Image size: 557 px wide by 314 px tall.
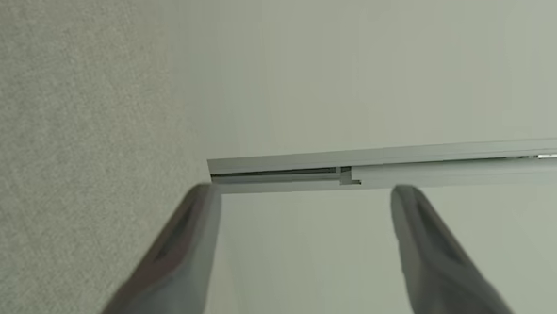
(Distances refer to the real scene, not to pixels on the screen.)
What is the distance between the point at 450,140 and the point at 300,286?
14.89 inches

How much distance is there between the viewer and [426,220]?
89 millimetres

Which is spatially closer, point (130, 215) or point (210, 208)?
point (210, 208)

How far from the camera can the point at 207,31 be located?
0.687 m

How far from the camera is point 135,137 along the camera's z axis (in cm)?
28.2

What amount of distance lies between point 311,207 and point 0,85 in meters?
0.629

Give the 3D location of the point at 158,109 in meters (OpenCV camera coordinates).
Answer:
(-0.080, -0.031, 0.319)

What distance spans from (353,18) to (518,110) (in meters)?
0.284

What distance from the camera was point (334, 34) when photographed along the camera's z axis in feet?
2.176

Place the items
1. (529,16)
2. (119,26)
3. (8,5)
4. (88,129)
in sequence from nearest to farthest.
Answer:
1. (8,5)
2. (88,129)
3. (119,26)
4. (529,16)

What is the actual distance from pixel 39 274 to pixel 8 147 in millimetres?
54

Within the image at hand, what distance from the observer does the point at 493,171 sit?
2.320 feet

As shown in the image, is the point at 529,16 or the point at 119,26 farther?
the point at 529,16

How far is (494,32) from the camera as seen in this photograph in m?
0.627

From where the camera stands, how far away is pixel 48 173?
20.8cm

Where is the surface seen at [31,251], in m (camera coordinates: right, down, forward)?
(-0.100, 0.039, 0.194)

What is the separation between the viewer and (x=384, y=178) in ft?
2.414

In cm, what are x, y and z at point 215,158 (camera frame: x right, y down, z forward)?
(-10.1, 0.4, 76.2)

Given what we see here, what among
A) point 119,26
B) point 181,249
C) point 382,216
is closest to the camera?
point 181,249

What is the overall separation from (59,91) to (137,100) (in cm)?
7.2

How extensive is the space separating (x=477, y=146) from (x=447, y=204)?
0.109m

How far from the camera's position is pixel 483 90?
65.9 centimetres

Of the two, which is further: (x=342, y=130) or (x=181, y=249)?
(x=342, y=130)
